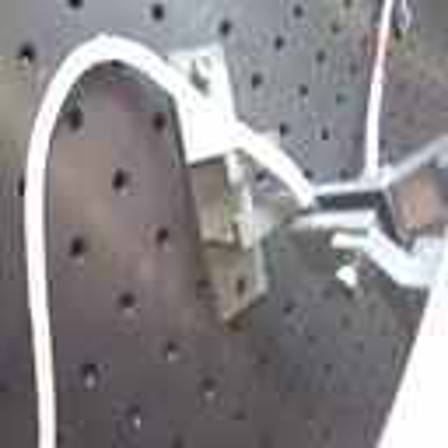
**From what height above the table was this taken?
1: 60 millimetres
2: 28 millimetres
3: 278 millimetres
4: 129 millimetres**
4

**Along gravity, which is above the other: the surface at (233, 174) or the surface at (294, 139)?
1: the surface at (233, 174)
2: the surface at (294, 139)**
1

